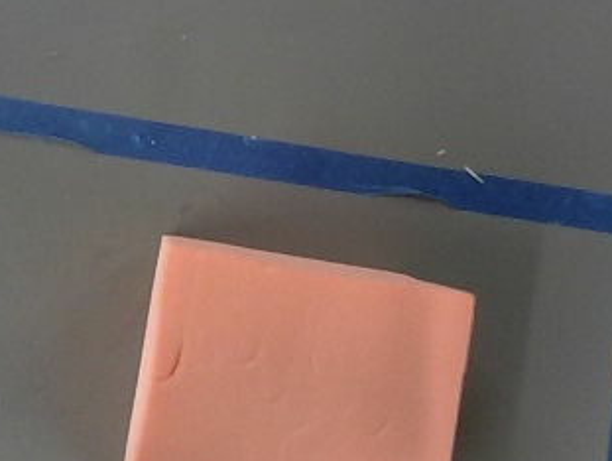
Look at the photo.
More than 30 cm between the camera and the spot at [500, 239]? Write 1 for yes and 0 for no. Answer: 0
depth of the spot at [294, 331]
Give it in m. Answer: 0.167 m
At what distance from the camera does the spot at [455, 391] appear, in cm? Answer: 17.2 cm
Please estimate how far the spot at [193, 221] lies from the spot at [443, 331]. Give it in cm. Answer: 7.5 cm
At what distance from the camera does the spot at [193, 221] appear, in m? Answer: 0.221 m
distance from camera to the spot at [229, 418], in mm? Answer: 165 mm
